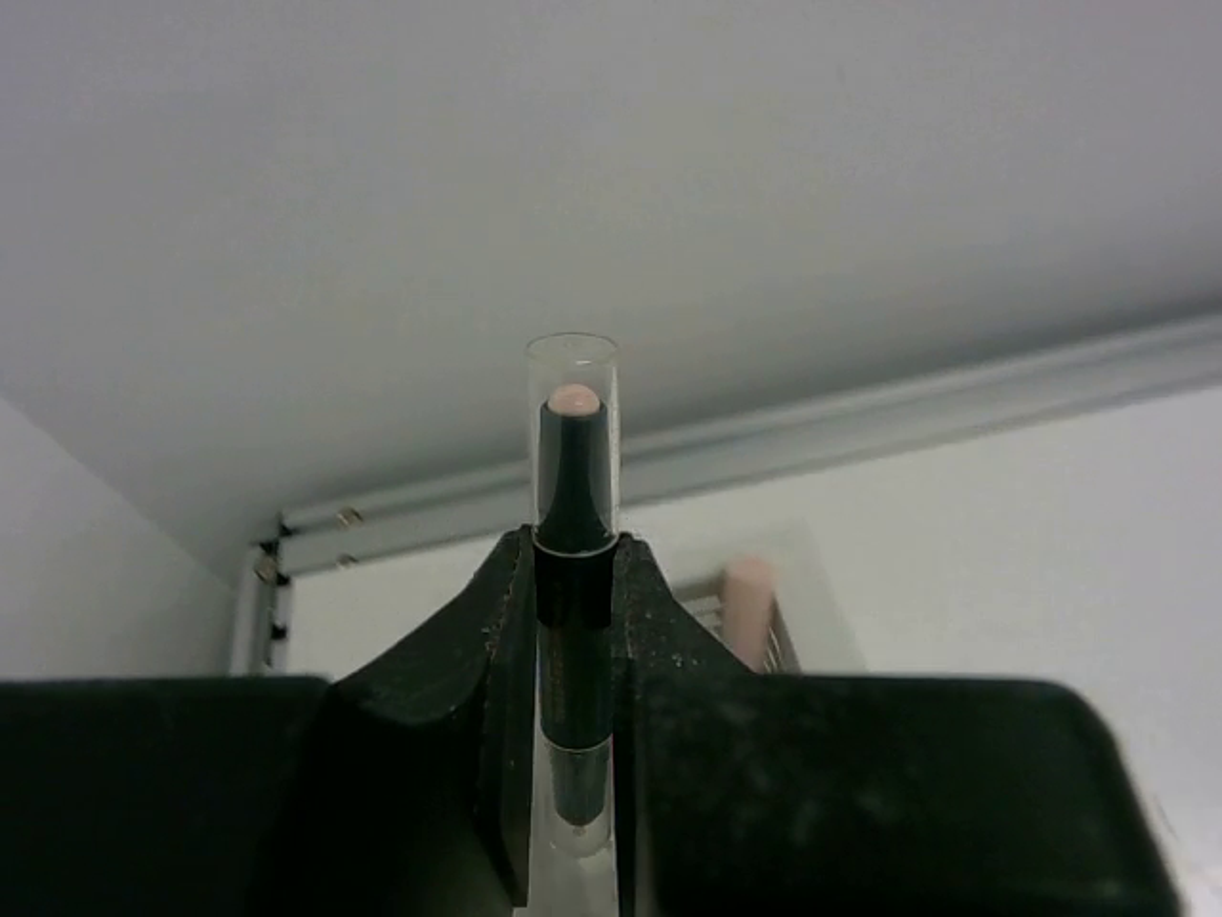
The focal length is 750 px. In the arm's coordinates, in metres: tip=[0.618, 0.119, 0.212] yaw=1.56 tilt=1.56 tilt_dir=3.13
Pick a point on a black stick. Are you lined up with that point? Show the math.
Black stick: at (573, 440)
Going straight down, the gripper lands at: (584, 552)
Offset right in the image ≈ 0.005 m
Offset up in the image ≈ 0.002 m
Image right, in the arm's axes = (cos(yaw), sin(yaw)) = (cos(1.56), sin(1.56)) = (0.011, 1.000)
Image up, in the arm's axes = (-sin(yaw), cos(yaw)) = (-1.000, 0.011)
Move = offset right × image right + offset up × image up = 0.005 × (0.011, 1.000) + 0.002 × (-1.000, 0.011) = (-0.002, 0.005) m
Target = tip + move = (0.618, 0.119) + (-0.002, 0.005) = (0.616, 0.124) m
Distance to move = √((-0.002)² + 0.005²) = 0.005 m
Lined up (within 0.02 m)? 0.005 < 0.02, so yes
